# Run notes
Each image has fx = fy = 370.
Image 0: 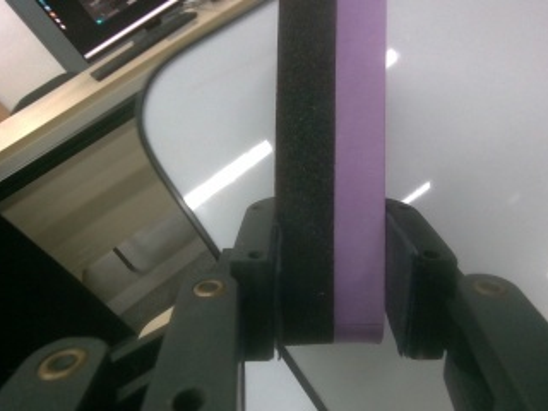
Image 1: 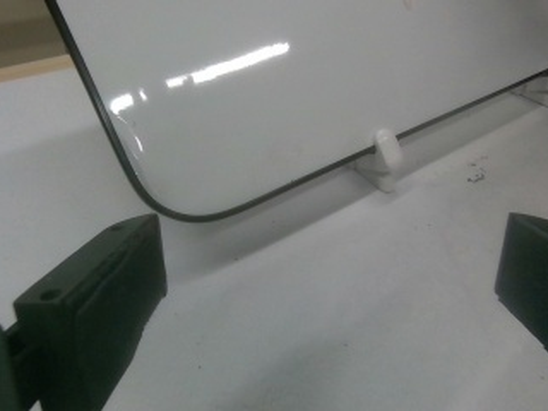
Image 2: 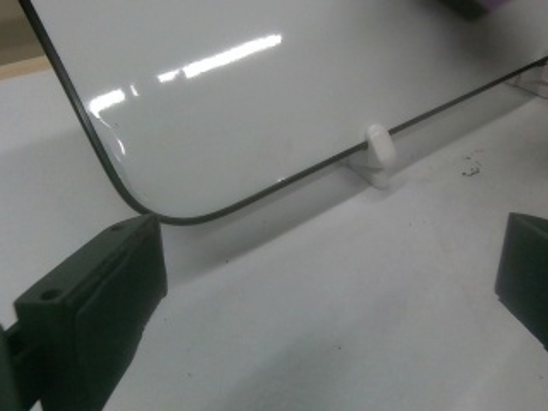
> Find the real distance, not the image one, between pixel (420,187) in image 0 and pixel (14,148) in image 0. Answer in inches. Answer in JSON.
{"estimate_in": 50.7}
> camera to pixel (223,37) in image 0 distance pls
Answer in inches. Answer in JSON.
{"estimate_in": 6.4}
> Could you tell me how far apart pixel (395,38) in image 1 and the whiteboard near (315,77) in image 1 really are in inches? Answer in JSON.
{"estimate_in": 2.2}
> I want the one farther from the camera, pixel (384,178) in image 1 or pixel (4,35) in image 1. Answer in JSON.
{"estimate": "pixel (4,35) in image 1"}
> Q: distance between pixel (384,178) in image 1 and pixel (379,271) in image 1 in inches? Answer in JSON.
{"estimate_in": 2.2}
